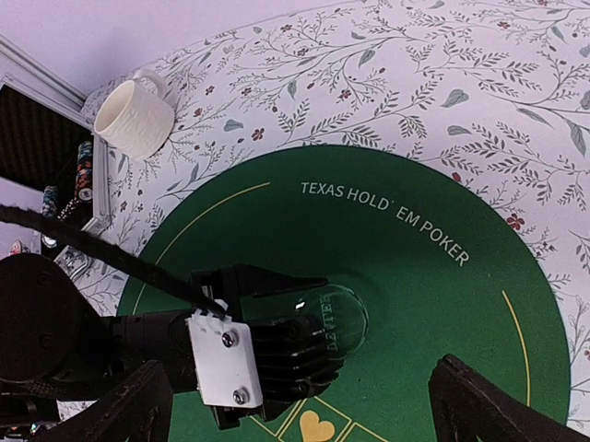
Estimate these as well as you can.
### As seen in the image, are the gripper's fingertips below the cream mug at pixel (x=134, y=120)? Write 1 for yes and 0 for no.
1

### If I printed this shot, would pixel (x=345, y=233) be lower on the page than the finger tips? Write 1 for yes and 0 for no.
0

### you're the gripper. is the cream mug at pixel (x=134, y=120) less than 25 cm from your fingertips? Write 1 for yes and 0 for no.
0

